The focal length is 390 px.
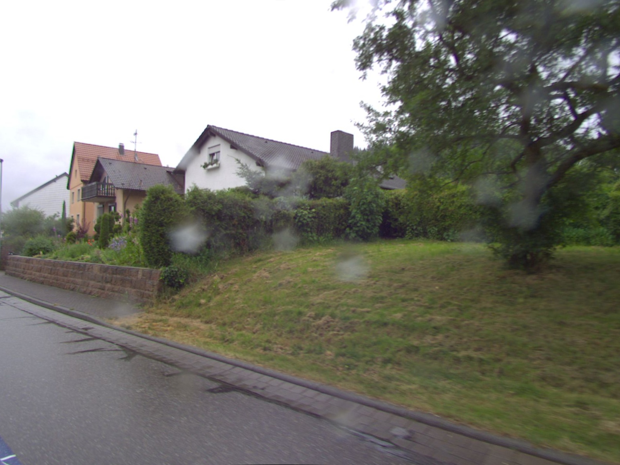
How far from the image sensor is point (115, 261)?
37.6 ft

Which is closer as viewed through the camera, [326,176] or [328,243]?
[328,243]

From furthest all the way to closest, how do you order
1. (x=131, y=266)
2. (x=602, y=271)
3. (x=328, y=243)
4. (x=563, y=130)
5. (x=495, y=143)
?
(x=328, y=243) → (x=131, y=266) → (x=495, y=143) → (x=563, y=130) → (x=602, y=271)

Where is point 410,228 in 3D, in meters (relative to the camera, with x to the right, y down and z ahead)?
(3.88, -0.15, 15.29)

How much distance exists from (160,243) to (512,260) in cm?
748

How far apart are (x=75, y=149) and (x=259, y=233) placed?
137 ft

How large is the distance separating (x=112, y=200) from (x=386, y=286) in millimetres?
29586

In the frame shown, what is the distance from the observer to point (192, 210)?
9.58m

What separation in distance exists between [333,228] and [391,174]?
15.8ft

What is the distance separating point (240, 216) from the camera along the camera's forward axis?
34.3ft

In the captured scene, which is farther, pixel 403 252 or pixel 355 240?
pixel 355 240

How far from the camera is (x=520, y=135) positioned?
7395 millimetres

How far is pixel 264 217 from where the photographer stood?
10978mm

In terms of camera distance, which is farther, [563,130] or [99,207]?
[99,207]

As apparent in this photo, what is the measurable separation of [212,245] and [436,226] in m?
8.45

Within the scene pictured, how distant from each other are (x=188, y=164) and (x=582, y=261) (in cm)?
2191

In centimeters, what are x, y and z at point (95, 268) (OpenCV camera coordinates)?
(-616, 101, 1071)

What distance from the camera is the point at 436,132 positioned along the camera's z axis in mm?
5860

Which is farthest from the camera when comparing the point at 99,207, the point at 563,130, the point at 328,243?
the point at 99,207

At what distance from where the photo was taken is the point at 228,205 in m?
10.1

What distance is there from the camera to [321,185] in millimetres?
14542

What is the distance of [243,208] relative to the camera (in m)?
10.6

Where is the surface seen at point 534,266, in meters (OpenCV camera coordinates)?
(3.71, 0.55, 6.70)
